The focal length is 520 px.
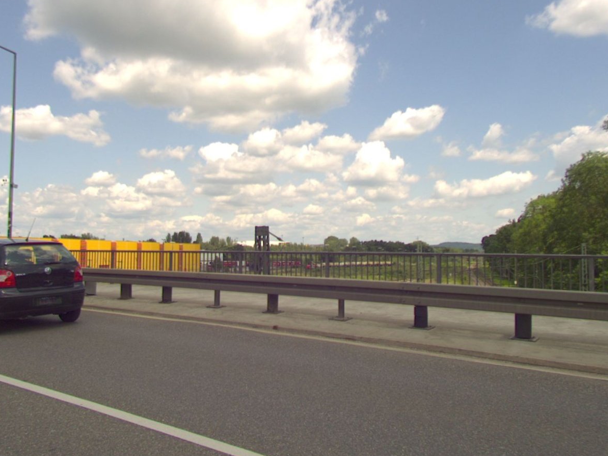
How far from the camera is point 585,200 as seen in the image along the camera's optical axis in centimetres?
7734

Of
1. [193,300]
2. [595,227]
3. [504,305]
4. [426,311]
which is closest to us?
[504,305]

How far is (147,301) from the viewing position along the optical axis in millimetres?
10738

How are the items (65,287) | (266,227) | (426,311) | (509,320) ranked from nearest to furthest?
(65,287) < (509,320) < (426,311) < (266,227)

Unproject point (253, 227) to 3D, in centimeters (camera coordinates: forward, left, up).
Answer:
(1666, 166, 1)

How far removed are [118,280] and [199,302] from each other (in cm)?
282

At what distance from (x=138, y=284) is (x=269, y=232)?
701 centimetres

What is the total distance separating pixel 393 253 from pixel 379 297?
3164 mm

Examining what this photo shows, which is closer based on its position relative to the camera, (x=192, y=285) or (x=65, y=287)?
(x=65, y=287)

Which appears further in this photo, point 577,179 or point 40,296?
point 577,179

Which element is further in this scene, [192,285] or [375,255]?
[375,255]

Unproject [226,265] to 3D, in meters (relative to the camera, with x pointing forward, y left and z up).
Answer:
(13.00, 1.99, -0.93)

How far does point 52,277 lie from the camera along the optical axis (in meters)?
6.94

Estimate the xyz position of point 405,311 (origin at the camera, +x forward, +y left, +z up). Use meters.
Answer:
(9.22, -1.73, -1.41)

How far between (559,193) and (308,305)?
274 feet

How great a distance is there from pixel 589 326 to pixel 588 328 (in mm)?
84

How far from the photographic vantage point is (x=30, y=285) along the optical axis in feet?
22.0

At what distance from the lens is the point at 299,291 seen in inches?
328

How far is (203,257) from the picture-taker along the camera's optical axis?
13.4m

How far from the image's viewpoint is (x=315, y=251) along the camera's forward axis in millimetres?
11666

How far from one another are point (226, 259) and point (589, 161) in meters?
73.6

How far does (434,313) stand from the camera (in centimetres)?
893

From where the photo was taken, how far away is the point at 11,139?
1883cm
